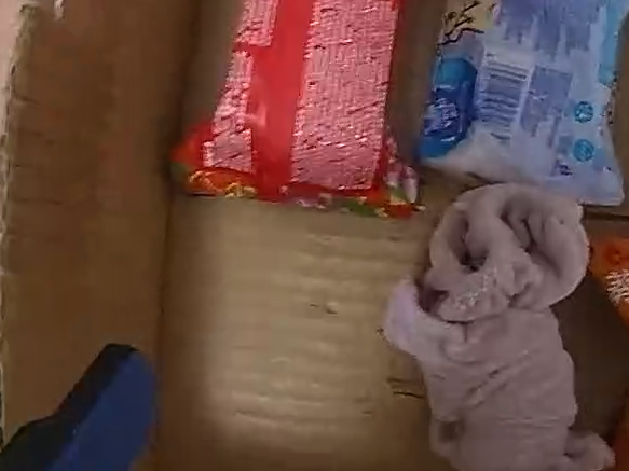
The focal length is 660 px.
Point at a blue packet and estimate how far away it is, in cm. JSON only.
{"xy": [532, 51], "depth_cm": 20.8}
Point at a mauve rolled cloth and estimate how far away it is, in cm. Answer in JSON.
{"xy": [500, 331], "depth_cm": 18.1}
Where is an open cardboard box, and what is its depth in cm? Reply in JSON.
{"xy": [106, 28], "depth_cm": 16.6}
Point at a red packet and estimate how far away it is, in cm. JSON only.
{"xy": [310, 51], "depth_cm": 20.2}
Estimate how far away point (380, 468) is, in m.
0.221
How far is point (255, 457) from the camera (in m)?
0.219
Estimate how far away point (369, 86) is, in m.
0.205
